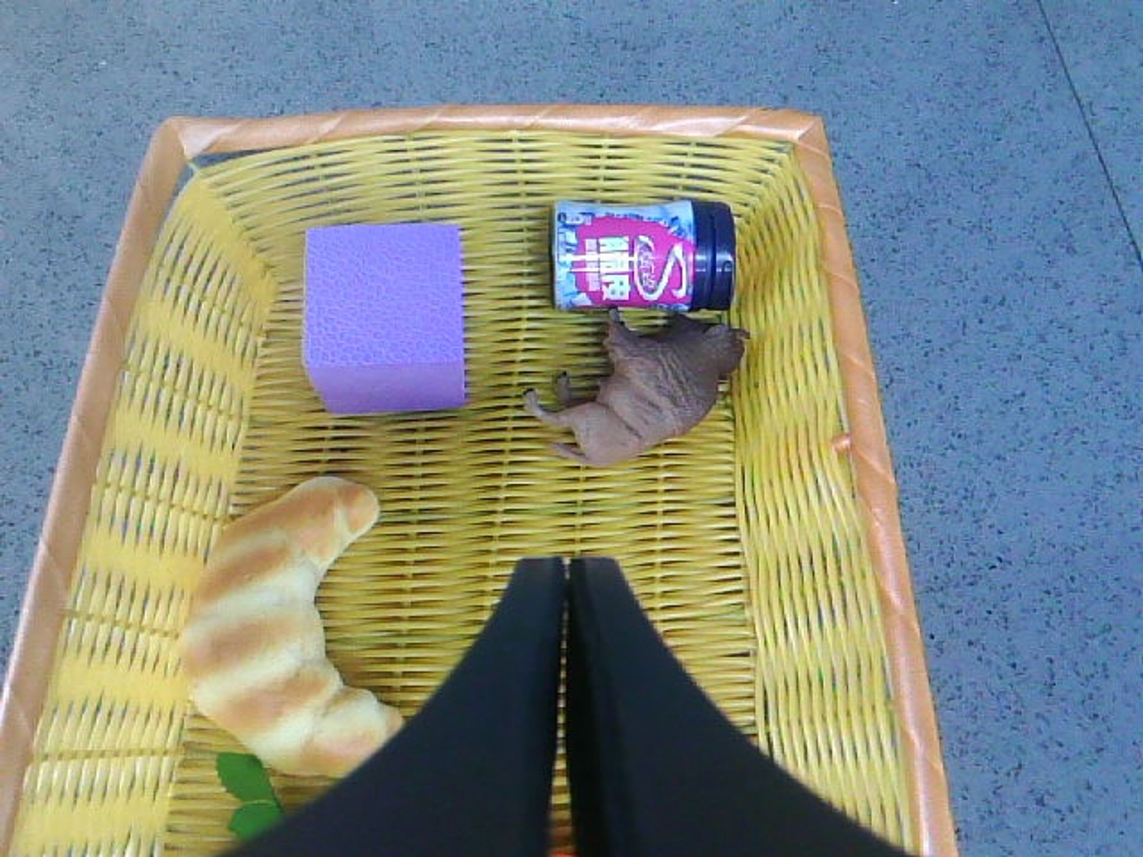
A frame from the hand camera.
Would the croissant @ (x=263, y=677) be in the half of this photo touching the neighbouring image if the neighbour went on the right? no
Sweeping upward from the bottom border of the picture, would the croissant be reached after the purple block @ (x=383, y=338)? no
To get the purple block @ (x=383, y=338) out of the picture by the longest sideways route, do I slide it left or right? right
